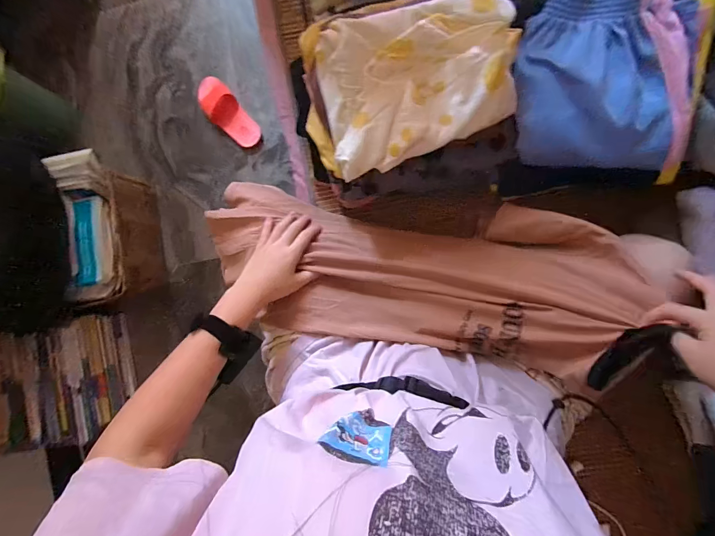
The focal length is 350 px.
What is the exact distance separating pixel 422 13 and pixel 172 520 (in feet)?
1.773

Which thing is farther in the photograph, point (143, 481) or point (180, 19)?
point (180, 19)

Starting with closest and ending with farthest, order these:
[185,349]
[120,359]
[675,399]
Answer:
[185,349]
[675,399]
[120,359]

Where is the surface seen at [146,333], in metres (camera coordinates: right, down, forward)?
(-0.619, 0.193, 1.022)

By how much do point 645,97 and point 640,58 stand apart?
4.8 centimetres

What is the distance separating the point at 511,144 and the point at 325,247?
30.1 cm

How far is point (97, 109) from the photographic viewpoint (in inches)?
40.72

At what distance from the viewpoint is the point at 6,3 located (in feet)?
2.907

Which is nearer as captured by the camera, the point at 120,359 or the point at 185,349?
the point at 185,349

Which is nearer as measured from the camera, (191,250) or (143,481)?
(143,481)

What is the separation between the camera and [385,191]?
1.698 ft

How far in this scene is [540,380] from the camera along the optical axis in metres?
0.456

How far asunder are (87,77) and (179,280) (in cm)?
65.7

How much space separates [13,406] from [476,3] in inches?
43.90

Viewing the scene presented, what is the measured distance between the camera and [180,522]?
0.743 ft

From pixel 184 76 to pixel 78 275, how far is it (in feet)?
2.088

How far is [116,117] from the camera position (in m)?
1.047

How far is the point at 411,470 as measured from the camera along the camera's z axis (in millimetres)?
239

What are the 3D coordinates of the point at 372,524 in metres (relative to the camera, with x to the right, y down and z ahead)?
(0.008, 0.143, 0.194)

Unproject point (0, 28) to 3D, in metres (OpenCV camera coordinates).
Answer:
(-0.895, -0.601, 0.872)

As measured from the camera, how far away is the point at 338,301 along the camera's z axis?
495 millimetres

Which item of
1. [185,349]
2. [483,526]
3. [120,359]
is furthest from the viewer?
[120,359]

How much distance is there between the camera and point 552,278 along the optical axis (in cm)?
47.3
